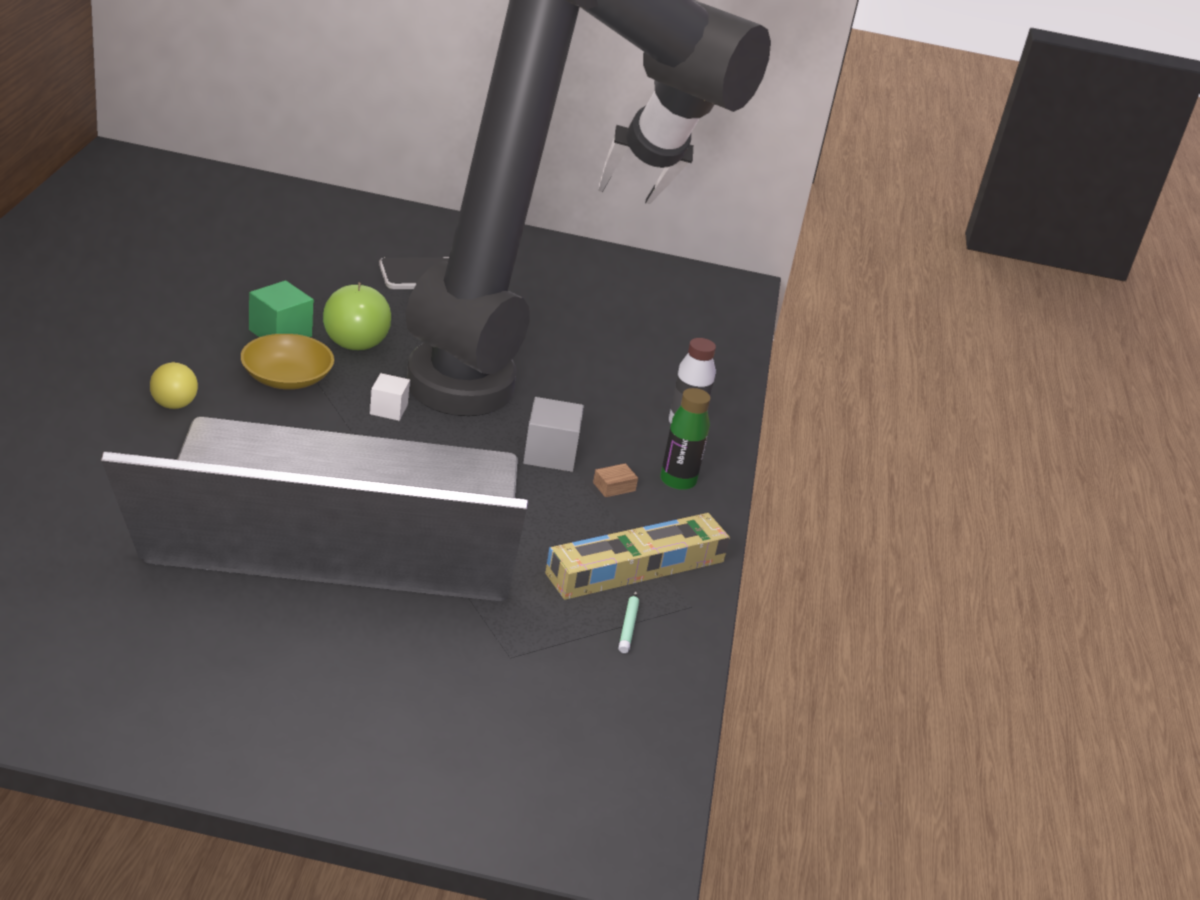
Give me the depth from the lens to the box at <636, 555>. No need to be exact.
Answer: The box at <636, 555> sits about 5 ft away.
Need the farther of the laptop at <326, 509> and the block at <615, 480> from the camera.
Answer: The block is more distant.
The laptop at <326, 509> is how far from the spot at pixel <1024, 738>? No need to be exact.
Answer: They're about 6 ft apart.
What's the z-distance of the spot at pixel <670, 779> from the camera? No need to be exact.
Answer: About 4 ft.
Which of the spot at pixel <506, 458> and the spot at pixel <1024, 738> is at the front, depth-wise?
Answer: I'd say the spot at pixel <506, 458>.
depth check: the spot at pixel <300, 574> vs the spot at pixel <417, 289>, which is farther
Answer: My answer is the spot at pixel <417, 289>.
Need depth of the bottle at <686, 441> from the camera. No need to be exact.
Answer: 5 ft.
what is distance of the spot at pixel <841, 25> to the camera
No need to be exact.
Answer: It's about 6 ft away.
